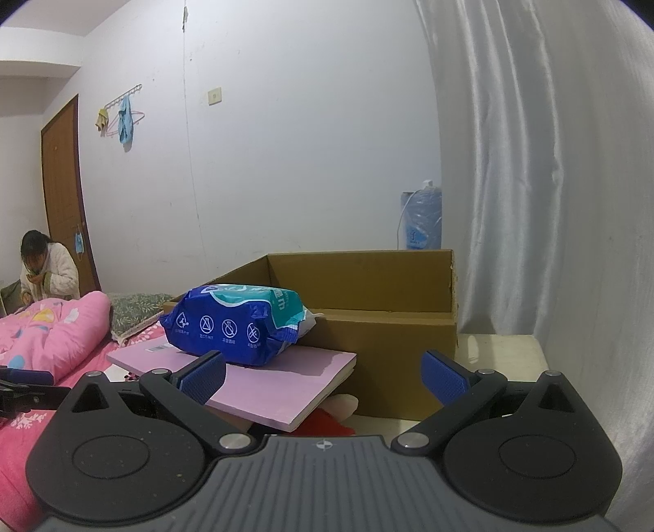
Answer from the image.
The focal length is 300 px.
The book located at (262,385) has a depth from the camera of 0.21 meters.
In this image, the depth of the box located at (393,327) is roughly 0.27 meters.
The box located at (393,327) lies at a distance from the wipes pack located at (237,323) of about 0.13 meters.
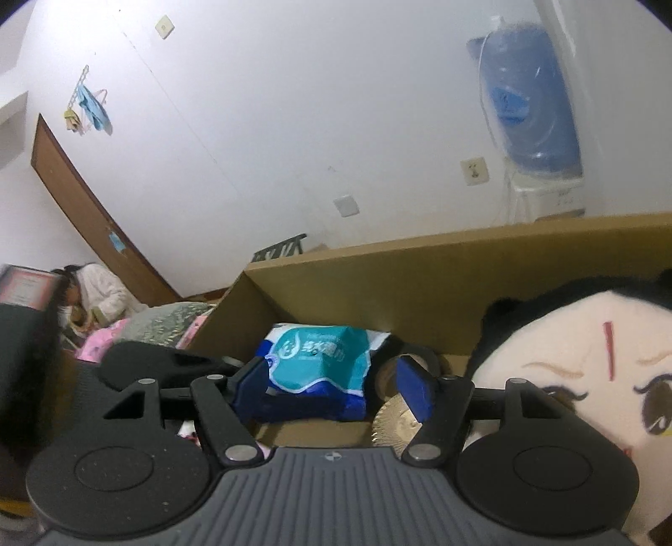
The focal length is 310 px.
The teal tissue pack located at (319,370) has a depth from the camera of 0.23 meters.
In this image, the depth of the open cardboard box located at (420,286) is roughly 0.20 meters.
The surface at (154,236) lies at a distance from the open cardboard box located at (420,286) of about 1.98 meters.
